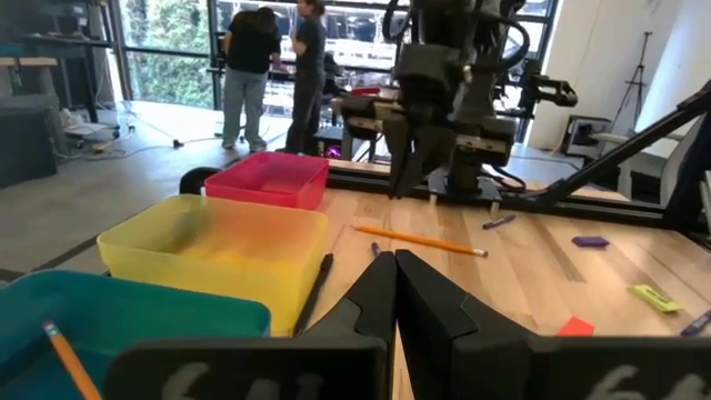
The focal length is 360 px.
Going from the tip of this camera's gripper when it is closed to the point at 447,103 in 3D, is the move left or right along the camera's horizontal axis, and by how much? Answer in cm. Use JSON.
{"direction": "right", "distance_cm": 7.7}

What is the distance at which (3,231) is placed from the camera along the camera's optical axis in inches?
76.20

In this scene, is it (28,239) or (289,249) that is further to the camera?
(28,239)

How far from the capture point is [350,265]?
16.96 inches

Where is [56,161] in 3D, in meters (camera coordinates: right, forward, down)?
(-2.360, 2.770, -0.326)

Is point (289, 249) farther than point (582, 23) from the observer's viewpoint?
No

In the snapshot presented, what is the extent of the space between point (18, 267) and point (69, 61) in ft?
8.818

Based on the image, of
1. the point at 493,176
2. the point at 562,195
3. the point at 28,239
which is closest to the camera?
the point at 562,195

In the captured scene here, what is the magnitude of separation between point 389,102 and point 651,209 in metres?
0.561

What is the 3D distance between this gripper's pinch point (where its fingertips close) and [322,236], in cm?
26.4

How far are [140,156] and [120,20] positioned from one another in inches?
77.92

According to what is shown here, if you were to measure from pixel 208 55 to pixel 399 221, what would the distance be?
171.16 inches

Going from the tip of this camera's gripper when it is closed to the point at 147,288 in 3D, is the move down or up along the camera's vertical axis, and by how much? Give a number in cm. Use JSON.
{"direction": "down", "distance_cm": 4.2}

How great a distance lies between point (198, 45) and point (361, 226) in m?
4.403

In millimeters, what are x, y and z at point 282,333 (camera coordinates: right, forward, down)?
(-67, 316, 115)

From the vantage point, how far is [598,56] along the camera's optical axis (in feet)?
11.894

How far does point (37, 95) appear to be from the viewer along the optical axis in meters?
2.757

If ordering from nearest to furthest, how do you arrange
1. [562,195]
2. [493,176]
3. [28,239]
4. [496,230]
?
[496,230] → [562,195] → [493,176] → [28,239]

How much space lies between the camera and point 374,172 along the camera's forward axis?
2.312 feet

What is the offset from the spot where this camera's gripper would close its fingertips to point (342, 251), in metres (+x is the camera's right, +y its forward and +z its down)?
(-0.031, 0.348, 0.042)

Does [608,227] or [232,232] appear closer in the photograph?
[232,232]

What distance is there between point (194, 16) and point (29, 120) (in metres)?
2.152

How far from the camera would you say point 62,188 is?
2.489 m

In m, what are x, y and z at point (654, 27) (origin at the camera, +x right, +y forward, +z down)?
(2.877, 3.468, -1.716)

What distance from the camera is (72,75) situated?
11.350 ft

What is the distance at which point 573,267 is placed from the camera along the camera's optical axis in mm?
466

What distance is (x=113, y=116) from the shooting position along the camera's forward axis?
4003mm
